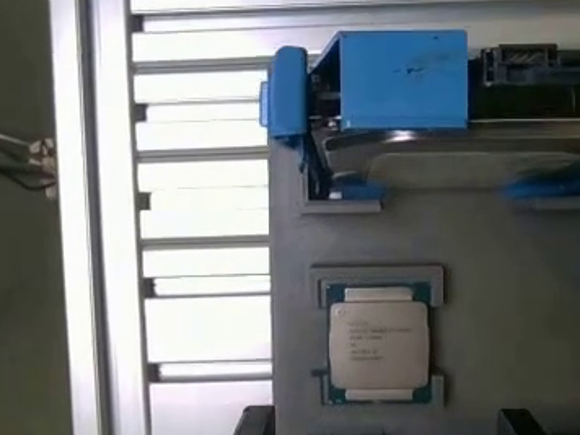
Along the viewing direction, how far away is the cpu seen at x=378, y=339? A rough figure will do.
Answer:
The camera sees the cpu seen at x=378, y=339 at a depth of 27 centimeters.
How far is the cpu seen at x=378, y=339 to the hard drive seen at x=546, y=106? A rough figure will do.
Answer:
The distance from the cpu seen at x=378, y=339 to the hard drive seen at x=546, y=106 is 16 centimeters.
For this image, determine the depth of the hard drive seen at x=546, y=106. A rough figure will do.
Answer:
The estimated depth of the hard drive seen at x=546, y=106 from the camera is 13 centimeters.
